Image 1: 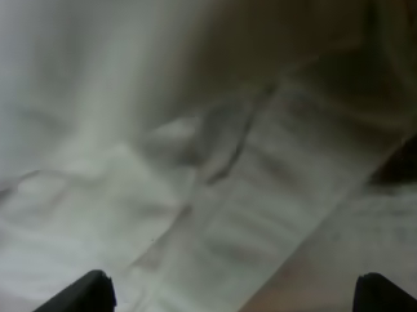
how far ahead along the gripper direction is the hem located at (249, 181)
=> 37 mm.
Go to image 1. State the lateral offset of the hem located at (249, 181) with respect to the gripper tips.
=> Right: 5 mm.
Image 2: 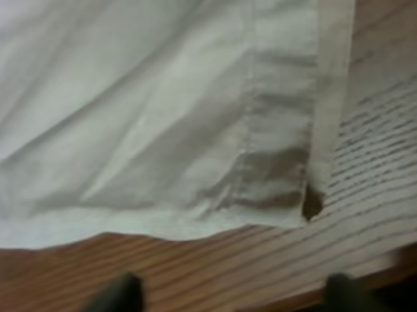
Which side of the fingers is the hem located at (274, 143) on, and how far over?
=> Right: 17 mm.
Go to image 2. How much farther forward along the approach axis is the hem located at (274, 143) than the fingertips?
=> 83 mm.
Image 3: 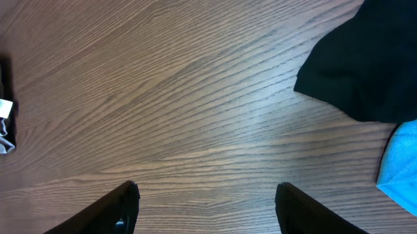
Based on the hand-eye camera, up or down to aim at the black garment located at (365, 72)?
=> Up.
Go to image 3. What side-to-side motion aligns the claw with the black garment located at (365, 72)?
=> Right: 153 mm.
